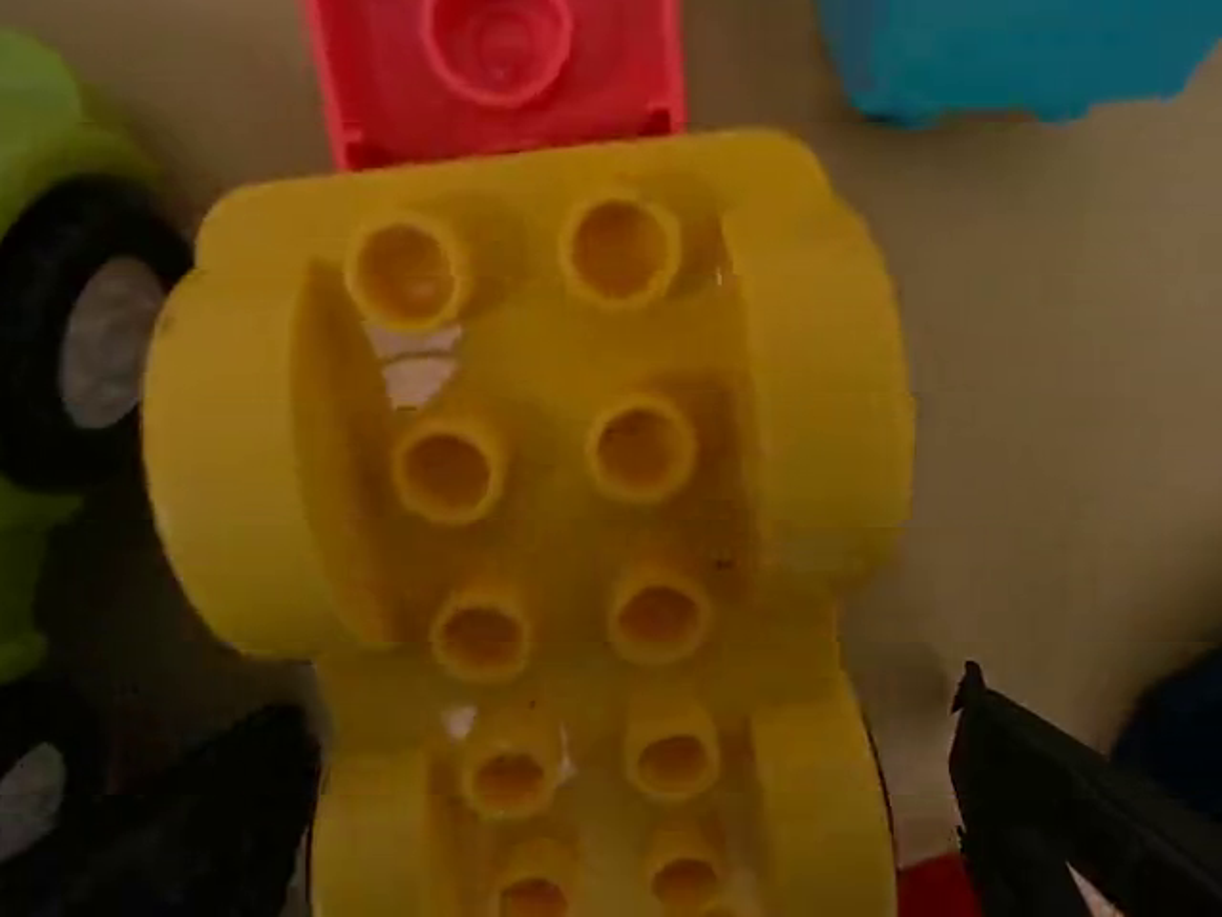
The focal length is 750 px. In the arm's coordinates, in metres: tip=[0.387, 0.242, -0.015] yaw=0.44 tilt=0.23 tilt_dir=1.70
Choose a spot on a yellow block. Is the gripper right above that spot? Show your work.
Yellow block: pixel (558, 562)
Spot straight below the gripper: (631, 736)
Gap right in the image ≈ -0.007 m
Gap up in the image ≈ 0.033 m
Image right, in the arm's axes = (cos(yaw), sin(yaw)) = (cos(0.44), sin(0.44)) = (0.905, 0.426)
Image up, in the arm's axes = (-sin(yaw), cos(yaw)) = (-0.426, 0.905)
Move = gap right × image right + gap up × image up = -0.007 × (0.905, 0.426) + 0.033 × (-0.426, 0.905) = (-0.020, 0.027) m
Goal = tip + move = (0.387, 0.242) + (-0.020, 0.027) = (0.367, 0.269) m
Distance to move = √((-0.020)² + 0.027²) = 0.034 m
Lined up (within 0.02 m)? 0.034 ≥ 0.02, so no
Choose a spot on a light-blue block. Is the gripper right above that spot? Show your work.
Light-blue block: pixel (919, 62)
Spot straight below the gripper: (631, 736)
Gap right in the image ≈ 0.027 m
Gap up in the image ≈ 0.076 m
Image right, in the arm's axes = (cos(yaw), sin(yaw)) = (cos(0.44), sin(0.44)) = (0.905, 0.426)
Image up, in the arm's axes = (-sin(yaw), cos(yaw)) = (-0.426, 0.905)
Move = gap right × image right + gap up × image up = 0.027 × (0.905, 0.426) + 0.076 × (-0.426, 0.905) = (-0.008, 0.080) m
Goal = tip + move = (0.387, 0.242) + (-0.008, 0.080) = (0.379, 0.322) m
Distance to move = √((-0.008)² + 0.080²) = 0.080 m
Lined up (within 0.02 m)? 0.080 ≥ 0.02, so no
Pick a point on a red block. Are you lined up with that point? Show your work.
Red block: pixel (426, 77)
Spot straight below the gripper: (631, 736)
Gap right in the image ≈ -0.019 m
Gap up in the image ≈ 0.075 m
Image right, in the arm's axes = (cos(yaw), sin(yaw)) = (cos(0.44), sin(0.44)) = (0.905, 0.426)
Image up, in the arm's axes = (-sin(yaw), cos(yaw)) = (-0.426, 0.905)
Move = gap right × image right + gap up × image up = -0.019 × (0.905, 0.426) + 0.075 × (-0.426, 0.905) = (-0.049, 0.060) m
Goal = tip + move = (0.387, 0.242) + (-0.049, 0.060) = (0.338, 0.302) m
Distance to move = √((-0.049)² + 0.060²) = 0.077 m
Lined up (within 0.02 m)? 0.077 ≥ 0.02, so no
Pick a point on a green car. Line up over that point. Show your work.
Green car: pixel (90, 253)
Spot straight below the gripper: (631, 736)
Gap right in the image ≈ -0.047 m
Gap up in the image ≈ 0.060 m
Image right, in the arm's axes = (cos(yaw), sin(yaw)) = (cos(0.44), sin(0.44)) = (0.905, 0.426)
Image up, in the arm's axes = (-sin(yaw), cos(yaw)) = (-0.426, 0.905)
Move = gap right × image right + gap up × image up = -0.047 × (0.905, 0.426) + 0.060 × (-0.426, 0.905) = (-0.068, 0.034) m
Goal = tip + move = (0.387, 0.242) + (-0.068, 0.034) = (0.319, 0.276) m
Distance to move = √((-0.068)² + 0.034²) = 0.076 m
Lined up already (within 0.02 m)? 0.076 ≥ 0.02, so no
